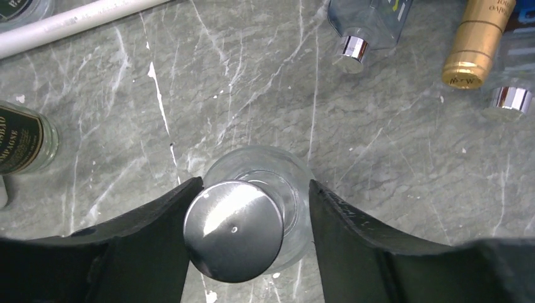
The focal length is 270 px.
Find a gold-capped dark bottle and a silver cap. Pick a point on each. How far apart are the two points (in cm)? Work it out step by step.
Gold-capped dark bottle: pixel (467, 67), depth ≈ 18.8 cm
Silver cap: pixel (233, 222), depth ≈ 8.7 cm
Gap in the image plane ≈ 17.1 cm
Depth gap = 18.8 - 8.7 = 10.1 cm
Distance = √(gap in the image plane² + depth gap²) = √(17.1² + 10.1²) = 19.9 cm
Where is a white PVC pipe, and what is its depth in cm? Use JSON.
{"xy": [97, 17], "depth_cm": 34.5}
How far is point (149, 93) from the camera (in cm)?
35.0
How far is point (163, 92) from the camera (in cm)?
34.9
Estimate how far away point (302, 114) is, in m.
0.337
